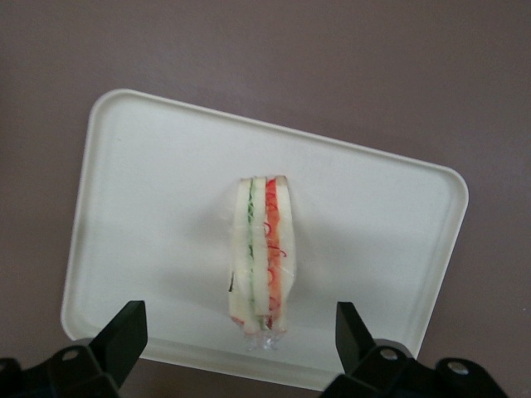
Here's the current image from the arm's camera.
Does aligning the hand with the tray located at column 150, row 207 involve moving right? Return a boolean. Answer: False
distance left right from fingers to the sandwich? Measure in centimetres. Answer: 0.9 cm to the right, roughly.
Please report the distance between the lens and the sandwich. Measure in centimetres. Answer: Roughly 26.6 cm from the viewpoint.
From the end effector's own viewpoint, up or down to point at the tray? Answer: It has to go up to point at the tray.
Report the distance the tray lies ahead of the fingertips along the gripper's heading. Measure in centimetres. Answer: 16.4 cm forward.
